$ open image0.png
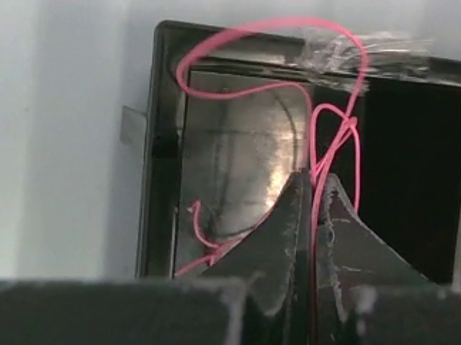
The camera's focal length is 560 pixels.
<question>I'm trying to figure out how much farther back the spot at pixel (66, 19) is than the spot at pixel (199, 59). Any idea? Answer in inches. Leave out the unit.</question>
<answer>2.5</answer>
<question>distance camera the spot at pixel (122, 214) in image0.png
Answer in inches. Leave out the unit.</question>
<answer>9.4</answer>
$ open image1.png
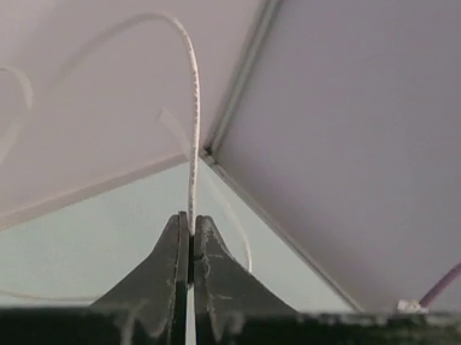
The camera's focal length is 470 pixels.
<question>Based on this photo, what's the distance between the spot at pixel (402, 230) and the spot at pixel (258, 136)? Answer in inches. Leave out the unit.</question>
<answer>13.7</answer>
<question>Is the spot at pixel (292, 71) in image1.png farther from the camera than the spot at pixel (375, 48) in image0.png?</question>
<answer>Yep</answer>
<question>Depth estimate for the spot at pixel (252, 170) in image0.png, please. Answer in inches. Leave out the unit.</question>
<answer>9.5</answer>
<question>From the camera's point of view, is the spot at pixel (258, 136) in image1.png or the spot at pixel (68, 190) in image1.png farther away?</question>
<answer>spot at pixel (258, 136) in image1.png</answer>
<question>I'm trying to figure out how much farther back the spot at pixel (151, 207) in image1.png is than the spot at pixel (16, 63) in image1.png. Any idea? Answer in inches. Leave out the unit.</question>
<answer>12.0</answer>
